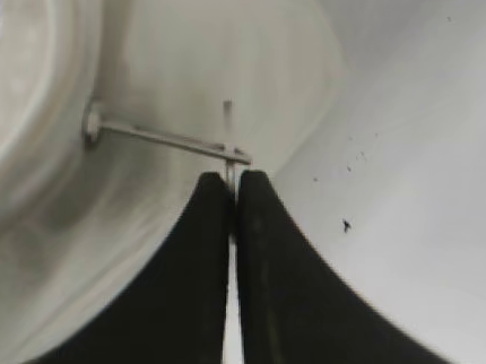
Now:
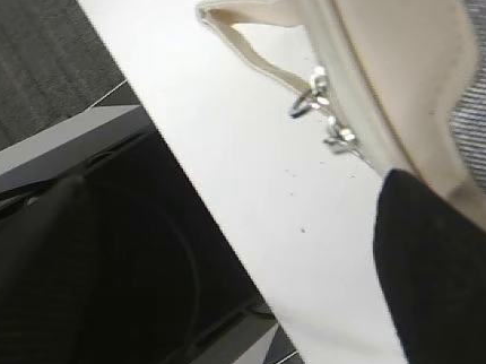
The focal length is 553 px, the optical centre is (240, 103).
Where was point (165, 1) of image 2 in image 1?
out of view
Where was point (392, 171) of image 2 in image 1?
on the gripper
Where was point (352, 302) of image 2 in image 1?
out of view
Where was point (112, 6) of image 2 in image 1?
out of view
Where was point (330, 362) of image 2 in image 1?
out of view
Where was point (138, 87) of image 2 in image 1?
out of view
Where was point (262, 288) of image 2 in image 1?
out of view
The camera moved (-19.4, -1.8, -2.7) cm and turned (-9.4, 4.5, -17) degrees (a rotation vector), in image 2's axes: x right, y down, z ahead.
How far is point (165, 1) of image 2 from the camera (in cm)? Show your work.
Match in image 1: out of view, so can't triangulate
Depth by eye ≈ 29.3 cm
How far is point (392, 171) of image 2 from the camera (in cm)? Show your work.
Match in image 1: it moves with the camera, so can't triangulate
Depth by eye ≈ 11.7 cm
